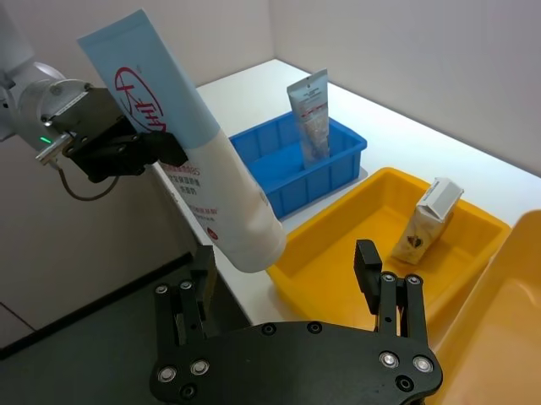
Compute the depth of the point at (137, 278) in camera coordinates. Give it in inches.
It's roughly 48.9 inches from the lens.

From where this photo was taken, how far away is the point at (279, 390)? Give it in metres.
Depth: 0.098 metres.

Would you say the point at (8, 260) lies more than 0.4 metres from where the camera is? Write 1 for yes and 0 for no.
1

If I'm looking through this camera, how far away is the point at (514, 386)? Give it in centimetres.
31.3 centimetres.

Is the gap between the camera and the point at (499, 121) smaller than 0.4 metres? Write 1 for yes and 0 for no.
0

